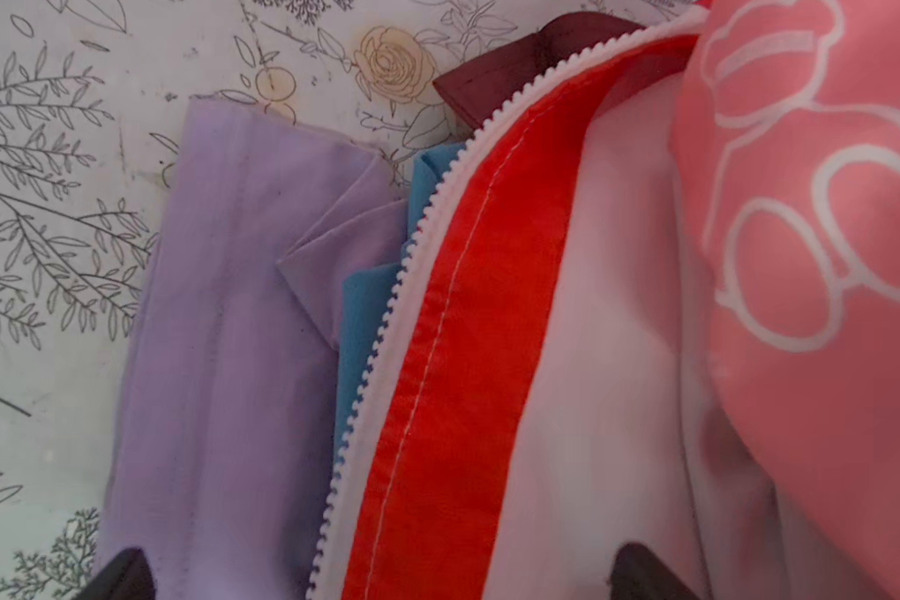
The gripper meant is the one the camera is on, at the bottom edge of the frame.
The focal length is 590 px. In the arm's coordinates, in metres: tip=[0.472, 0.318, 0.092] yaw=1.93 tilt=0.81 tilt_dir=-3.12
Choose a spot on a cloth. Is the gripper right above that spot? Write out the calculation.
Cloth: at (284, 212)
Going straight down, the gripper lands at: (286, 521)
Gap right in the picture ≈ -0.005 m
Gap up in the picture ≈ 0.081 m
Picture right, in the arm's axes = (cos(yaw), sin(yaw)) = (cos(1.93), sin(1.93)) = (-0.352, 0.936)
Picture up, in the arm's axes = (-sin(yaw), cos(yaw)) = (-0.936, -0.352)
Move = gap right × picture right + gap up × picture up = -0.005 × (-0.352, 0.936) + 0.081 × (-0.936, -0.352) = (-0.074, -0.033) m
Target = tip + move = (0.472, 0.318) + (-0.074, -0.033) = (0.398, 0.285) m
Distance to move = √((-0.074)² + (-0.033)²) = 0.081 m
Lined up (within 0.02 m)? 0.081 ≥ 0.02, so no
